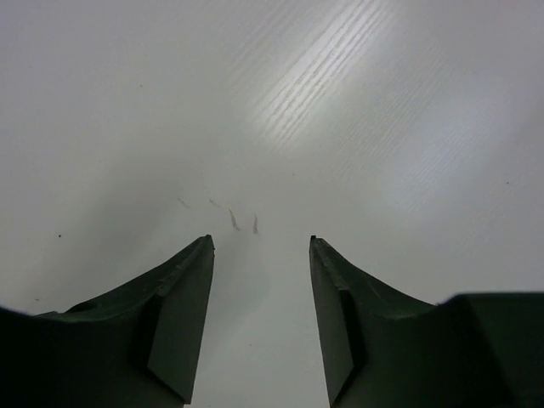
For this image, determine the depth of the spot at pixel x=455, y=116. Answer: I'd estimate 26.4 centimetres.
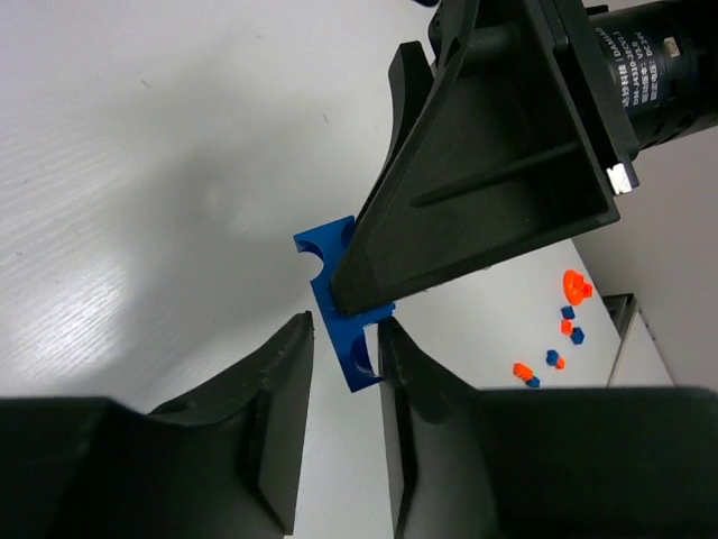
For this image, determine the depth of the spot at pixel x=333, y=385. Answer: I'd estimate 31.3 centimetres.
